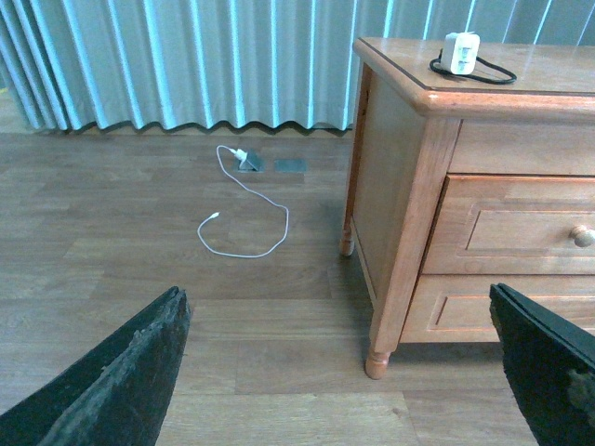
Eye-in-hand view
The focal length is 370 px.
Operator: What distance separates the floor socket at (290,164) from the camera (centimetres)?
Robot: ~147.4 centimetres.
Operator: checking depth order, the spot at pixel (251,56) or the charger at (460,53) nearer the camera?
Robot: The charger at (460,53).
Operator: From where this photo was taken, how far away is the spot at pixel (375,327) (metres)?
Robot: ~0.604 metres.
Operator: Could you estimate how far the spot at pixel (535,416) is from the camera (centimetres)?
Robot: ~8.2 centimetres.
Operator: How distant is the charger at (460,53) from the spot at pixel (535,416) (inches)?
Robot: ~15.4 inches.
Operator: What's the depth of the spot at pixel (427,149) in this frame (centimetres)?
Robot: ~40.1 centimetres.
